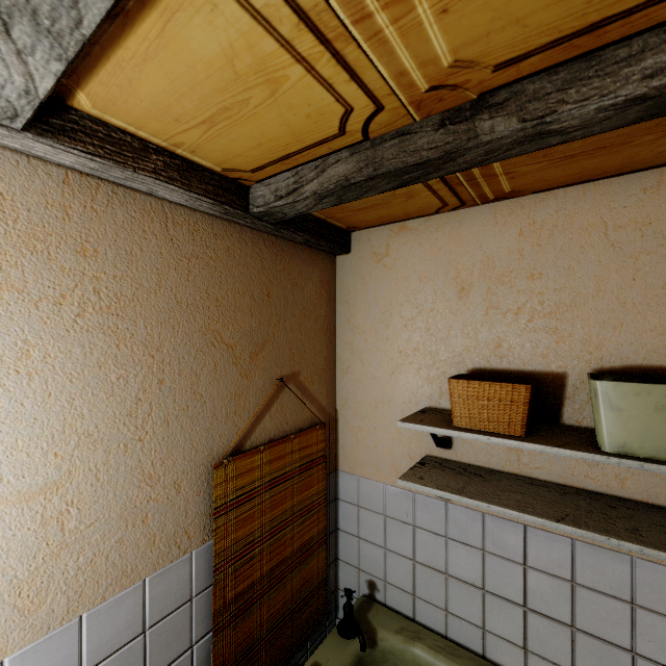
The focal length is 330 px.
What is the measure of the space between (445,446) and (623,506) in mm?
674

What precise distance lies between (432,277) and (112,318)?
1408 millimetres

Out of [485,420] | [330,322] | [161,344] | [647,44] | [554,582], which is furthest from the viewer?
[330,322]

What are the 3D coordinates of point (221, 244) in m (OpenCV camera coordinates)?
(-0.47, -0.37, 1.40)

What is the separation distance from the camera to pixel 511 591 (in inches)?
59.6

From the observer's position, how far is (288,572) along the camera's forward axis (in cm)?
169

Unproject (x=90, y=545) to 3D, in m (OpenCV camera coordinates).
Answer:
(-0.75, 0.65, 1.02)

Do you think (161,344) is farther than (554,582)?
No

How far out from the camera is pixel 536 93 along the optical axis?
79 centimetres

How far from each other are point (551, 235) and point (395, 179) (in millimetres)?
813

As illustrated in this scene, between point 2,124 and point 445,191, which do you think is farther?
point 445,191

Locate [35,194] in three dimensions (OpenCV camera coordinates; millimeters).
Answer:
(-820, -383, 919)

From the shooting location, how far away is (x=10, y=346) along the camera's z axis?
34.6 inches

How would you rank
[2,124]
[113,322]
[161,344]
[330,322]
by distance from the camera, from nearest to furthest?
1. [2,124]
2. [113,322]
3. [161,344]
4. [330,322]

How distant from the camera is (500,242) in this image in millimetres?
1540

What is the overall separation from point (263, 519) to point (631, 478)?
1.52m

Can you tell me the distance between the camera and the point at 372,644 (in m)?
1.67

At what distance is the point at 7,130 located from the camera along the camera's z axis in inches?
31.6

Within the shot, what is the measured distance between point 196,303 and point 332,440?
1202 millimetres

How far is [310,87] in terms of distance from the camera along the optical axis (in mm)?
827

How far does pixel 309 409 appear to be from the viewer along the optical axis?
182cm

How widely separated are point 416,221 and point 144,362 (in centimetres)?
144

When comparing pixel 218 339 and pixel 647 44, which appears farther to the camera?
pixel 218 339
